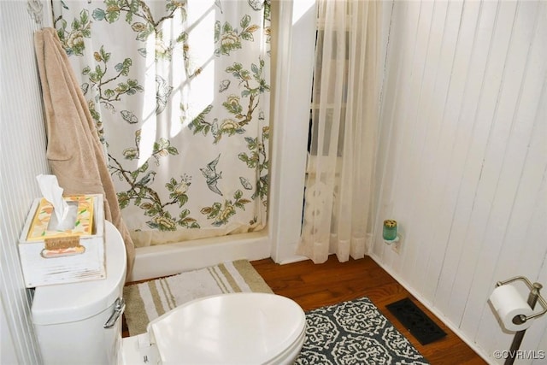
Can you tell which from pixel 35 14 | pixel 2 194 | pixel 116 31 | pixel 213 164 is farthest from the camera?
pixel 213 164

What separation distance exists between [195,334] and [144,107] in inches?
47.8

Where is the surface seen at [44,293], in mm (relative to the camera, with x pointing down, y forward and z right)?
(298, 1146, -613)

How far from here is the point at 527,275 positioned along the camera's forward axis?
171 centimetres

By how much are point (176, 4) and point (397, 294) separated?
1903mm

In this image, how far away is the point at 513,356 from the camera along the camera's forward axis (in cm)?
160

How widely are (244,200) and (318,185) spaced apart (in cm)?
45

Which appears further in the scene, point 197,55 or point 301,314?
point 197,55

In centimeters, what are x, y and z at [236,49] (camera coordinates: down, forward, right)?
(-69, 221, -19)

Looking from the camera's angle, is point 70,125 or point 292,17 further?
point 292,17

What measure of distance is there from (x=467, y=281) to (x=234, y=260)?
4.22ft

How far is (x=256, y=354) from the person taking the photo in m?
1.35

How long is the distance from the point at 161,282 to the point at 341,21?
169cm

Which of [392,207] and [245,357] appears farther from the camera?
[392,207]

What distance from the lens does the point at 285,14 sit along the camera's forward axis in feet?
7.18

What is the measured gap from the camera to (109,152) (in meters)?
2.15

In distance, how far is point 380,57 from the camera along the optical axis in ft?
7.67

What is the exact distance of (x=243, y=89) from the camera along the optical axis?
229cm

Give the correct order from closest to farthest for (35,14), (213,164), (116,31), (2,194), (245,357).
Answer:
(2,194)
(245,357)
(35,14)
(116,31)
(213,164)

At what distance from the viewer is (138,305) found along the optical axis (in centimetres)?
220

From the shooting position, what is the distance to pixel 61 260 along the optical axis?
3.68 ft

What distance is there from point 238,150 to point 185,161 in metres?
0.31

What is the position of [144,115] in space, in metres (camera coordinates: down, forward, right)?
(-0.34, 2.15, -0.65)
